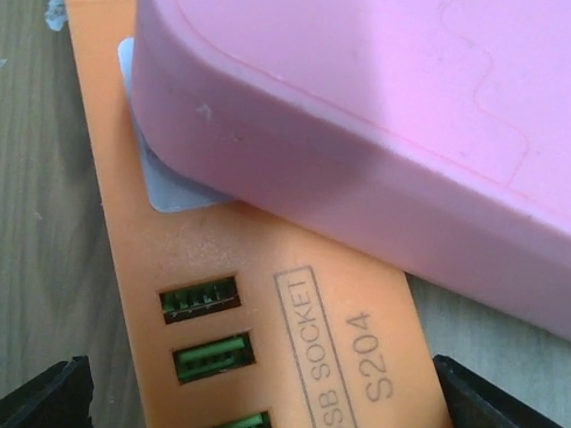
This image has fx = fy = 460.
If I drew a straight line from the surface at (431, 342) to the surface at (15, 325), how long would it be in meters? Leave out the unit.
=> 0.104
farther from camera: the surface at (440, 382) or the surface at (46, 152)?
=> surface at (46, 152)
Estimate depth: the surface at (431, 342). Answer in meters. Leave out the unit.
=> 0.108
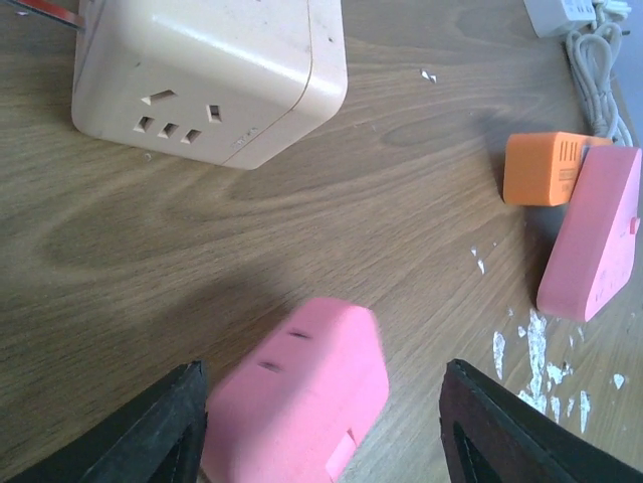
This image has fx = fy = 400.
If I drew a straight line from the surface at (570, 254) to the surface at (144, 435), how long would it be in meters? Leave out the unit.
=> 0.285
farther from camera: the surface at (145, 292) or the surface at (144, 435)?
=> surface at (145, 292)
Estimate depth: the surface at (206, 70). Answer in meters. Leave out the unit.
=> 0.084
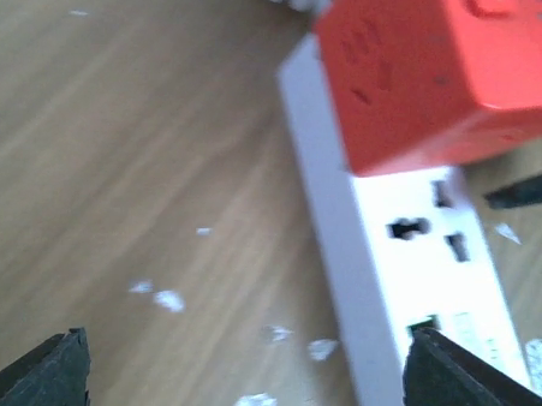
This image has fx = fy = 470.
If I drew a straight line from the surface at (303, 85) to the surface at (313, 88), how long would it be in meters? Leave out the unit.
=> 0.007
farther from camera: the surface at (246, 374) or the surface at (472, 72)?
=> surface at (246, 374)
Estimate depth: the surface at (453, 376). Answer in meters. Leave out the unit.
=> 0.074
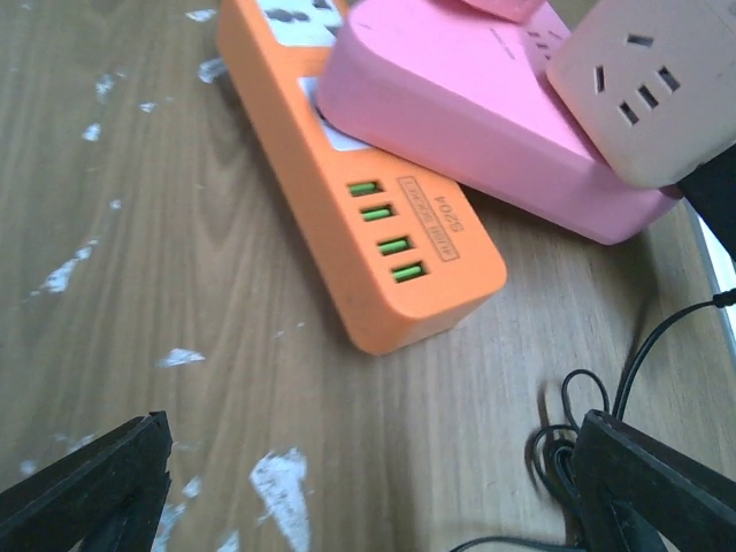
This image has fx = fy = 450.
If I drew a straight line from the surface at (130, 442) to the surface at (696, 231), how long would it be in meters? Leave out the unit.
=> 0.218
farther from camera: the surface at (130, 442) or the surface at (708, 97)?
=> surface at (708, 97)
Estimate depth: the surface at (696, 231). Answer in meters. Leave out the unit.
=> 0.189
